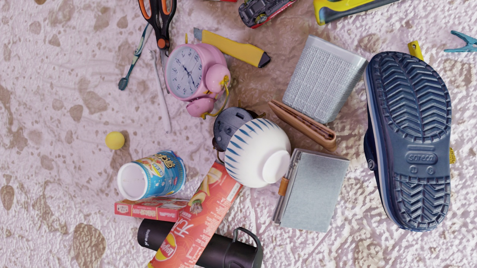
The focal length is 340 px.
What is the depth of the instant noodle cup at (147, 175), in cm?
66.8
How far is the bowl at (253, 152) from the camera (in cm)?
55.6
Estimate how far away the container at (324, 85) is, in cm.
53.5
